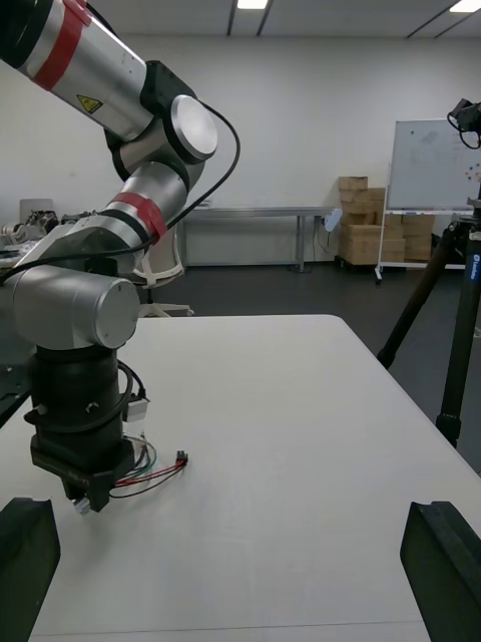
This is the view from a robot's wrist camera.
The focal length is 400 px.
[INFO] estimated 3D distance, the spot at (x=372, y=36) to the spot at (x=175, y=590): 243.1 inches
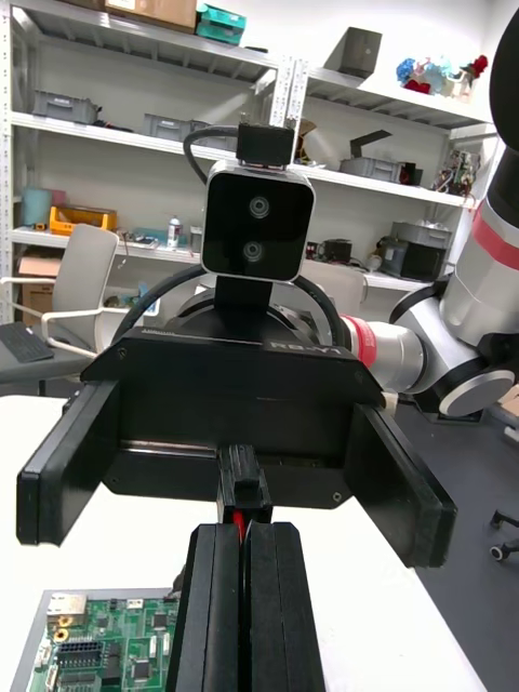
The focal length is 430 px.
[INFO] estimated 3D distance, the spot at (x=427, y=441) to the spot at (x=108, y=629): 97.0 inches
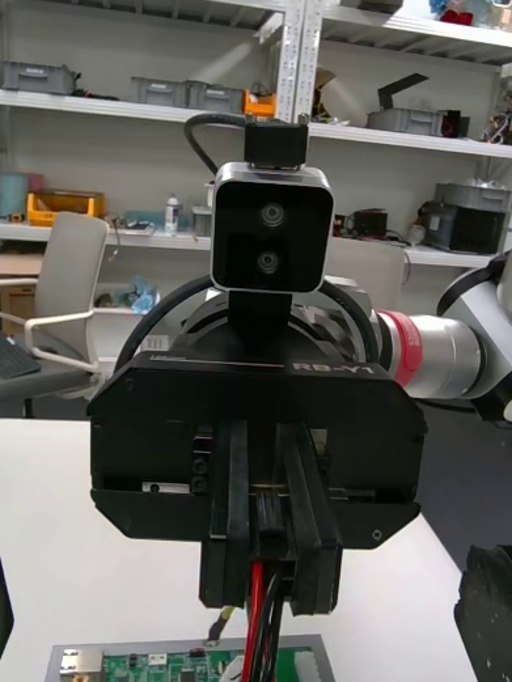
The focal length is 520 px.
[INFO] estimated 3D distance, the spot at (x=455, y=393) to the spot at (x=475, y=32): 103.5 inches
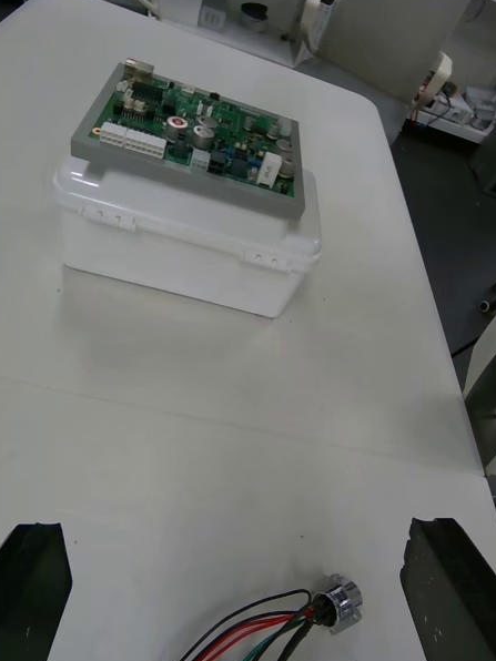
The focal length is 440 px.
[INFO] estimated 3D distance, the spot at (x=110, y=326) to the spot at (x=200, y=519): 7.8 inches
